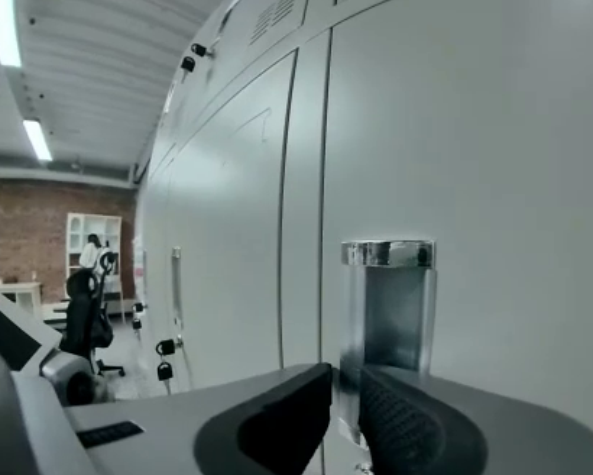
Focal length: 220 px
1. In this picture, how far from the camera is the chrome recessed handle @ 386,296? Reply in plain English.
The chrome recessed handle @ 386,296 has a depth from the camera of 0.086 meters.
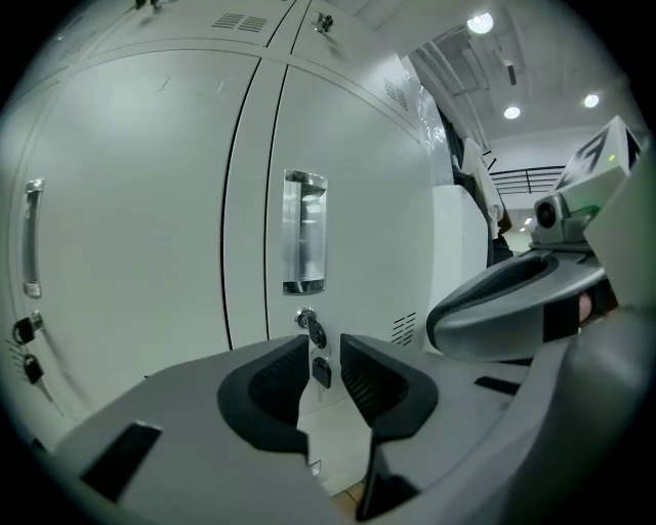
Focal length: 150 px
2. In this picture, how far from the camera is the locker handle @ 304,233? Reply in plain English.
The locker handle @ 304,233 has a depth from the camera of 0.135 meters.
